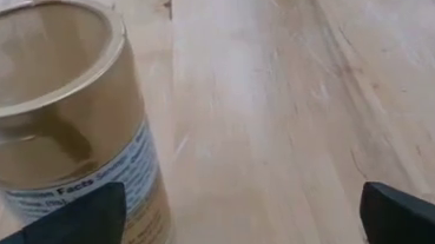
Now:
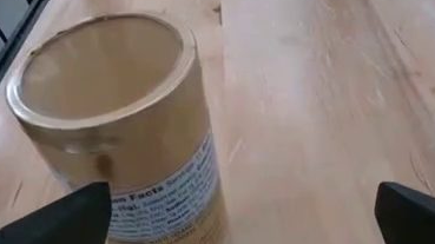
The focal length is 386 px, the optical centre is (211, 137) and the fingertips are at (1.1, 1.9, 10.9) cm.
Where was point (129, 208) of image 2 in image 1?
[57, 202]
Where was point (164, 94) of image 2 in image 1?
[89, 81]
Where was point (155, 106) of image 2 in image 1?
[79, 93]
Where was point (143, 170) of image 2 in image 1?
[71, 162]
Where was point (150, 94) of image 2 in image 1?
[74, 81]
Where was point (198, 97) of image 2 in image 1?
[128, 85]
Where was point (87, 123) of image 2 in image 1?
[6, 111]
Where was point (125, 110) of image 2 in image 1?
[47, 97]
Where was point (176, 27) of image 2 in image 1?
[106, 14]
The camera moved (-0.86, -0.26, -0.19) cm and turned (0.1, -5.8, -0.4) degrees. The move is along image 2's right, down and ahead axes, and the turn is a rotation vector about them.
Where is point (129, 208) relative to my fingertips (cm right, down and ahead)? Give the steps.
In image 1: (57, 202)
Lens distortion: small
Corrected for the turn = (57, 202) rotated by (-0.1, 5.8, 0.4) degrees = (100, 200)
Disparity in x = 100 - 129 = -29 px
Pixels from centre = 100 - 211 = -111 px
Depth = (focal length * move right - pixels from centre * move ahead) / disparity = (386 * (-0.86) - (-111) * (-0.19)) / (-29) = (-331.96 - 21.09) / (-29) = -353.05 / (-29) = 12.2 cm
Right of the camera = (x - centre x) * depth / focal length = (129 - 211) * 12.2 / 386 = -2.6 cm
Down from the camera = (y - centre y) * depth / focal length = (208 - 137) * 12.2 / 386 = 2.2 cm
From the fingertips = (right, down, depth) - fingertips = (-2.6, 2.2, 12.2) - (1.1, 1.9, 10.9) = (-3.7, 0.3, 1.3) cm
Between the fingers? maybe
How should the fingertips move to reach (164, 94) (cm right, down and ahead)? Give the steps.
In image 1: (89, 81)
Lens distortion: small
Corrected for the turn = (89, 81) rotated by (-0.1, 5.8, 0.4) degrees = (131, 82)
Disparity in x = 131 - 164 = -33 px
Pixels from centre = 131 - 211 = -80 px
Depth = (focal length * move right - pixels from centre * move ahead) / disparity = (386 * (-0.86) - (-80) * (-0.19)) / (-33) = (-331.96 - 15.2) / (-33) = -347.16 / (-33) = 10.5 cm
Right of the camera = (x - centre x) * depth / focal length = (164 - 211) * 10.5 / 386 = -1.3 cm
Down from the camera = (y - centre y) * depth / focal length = (94 - 137) * 10.5 / 386 = -1.2 cm
From the fingertips = (right, down, depth) - fingertips = (-1.3, -1.2, 10.5) - (1.1, 1.9, 10.9) = (-2.4, -3.1, -0.4) cm
Between the fingers? no
